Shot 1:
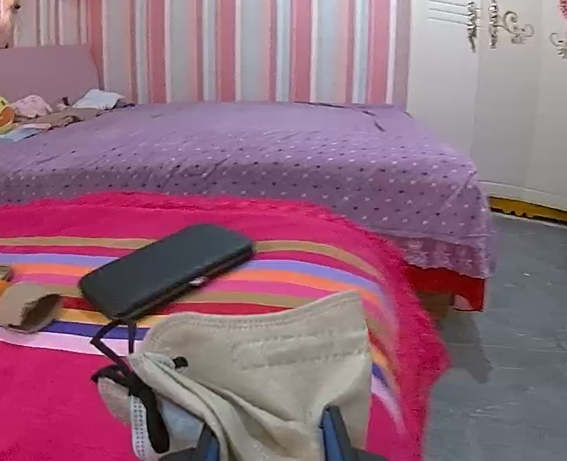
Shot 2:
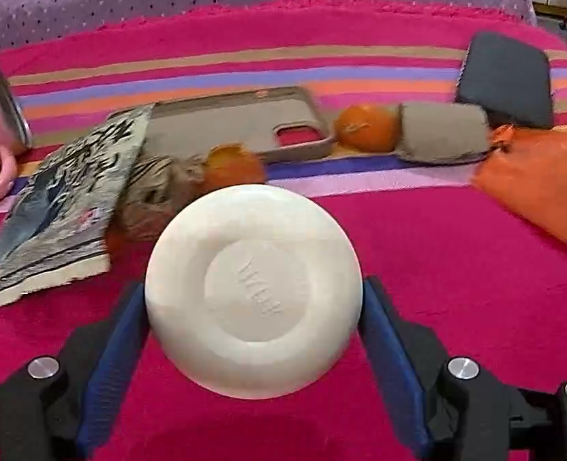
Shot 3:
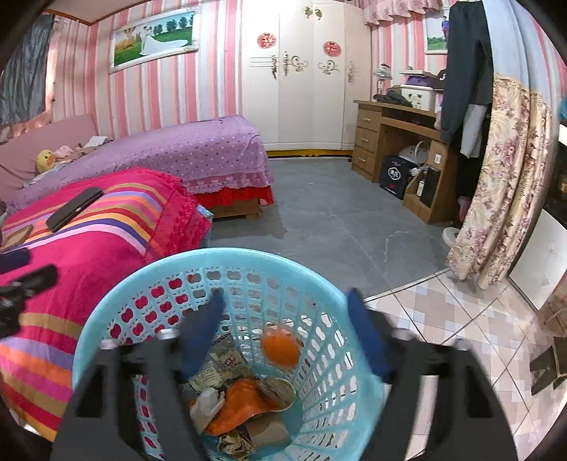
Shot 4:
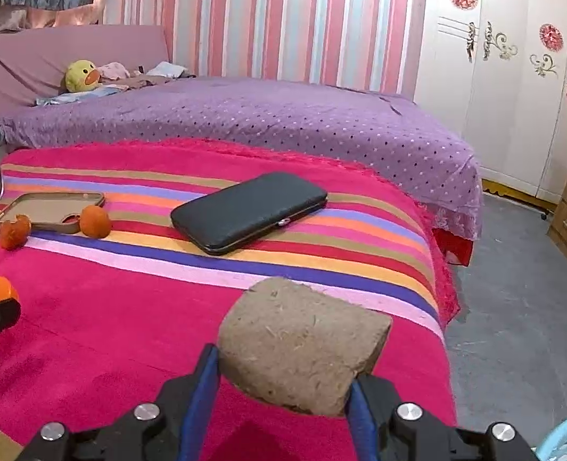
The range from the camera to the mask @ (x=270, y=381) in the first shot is 12.2 cm.
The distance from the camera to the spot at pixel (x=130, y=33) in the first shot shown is 281.5 cm.
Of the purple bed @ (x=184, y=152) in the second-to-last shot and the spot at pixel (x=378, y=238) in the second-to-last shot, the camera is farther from the spot at pixel (x=378, y=238) in the second-to-last shot.
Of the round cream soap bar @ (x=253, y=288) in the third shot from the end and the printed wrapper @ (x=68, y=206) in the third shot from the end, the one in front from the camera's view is the round cream soap bar.
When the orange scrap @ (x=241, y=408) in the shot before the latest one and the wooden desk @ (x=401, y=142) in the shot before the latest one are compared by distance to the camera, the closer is the orange scrap.
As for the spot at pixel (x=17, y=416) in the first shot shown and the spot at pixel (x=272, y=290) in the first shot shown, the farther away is the spot at pixel (x=272, y=290) in the first shot shown.
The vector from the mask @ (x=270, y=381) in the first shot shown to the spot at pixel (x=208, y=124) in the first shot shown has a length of 150.7 cm.
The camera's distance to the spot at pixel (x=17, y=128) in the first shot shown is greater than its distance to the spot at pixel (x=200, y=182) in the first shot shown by 78.5 cm.
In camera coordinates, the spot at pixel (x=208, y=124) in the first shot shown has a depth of 153.5 cm.
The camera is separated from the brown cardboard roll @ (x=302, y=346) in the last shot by 10.0 cm.
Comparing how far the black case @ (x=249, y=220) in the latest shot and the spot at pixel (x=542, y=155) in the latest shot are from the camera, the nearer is the black case @ (x=249, y=220) in the latest shot.
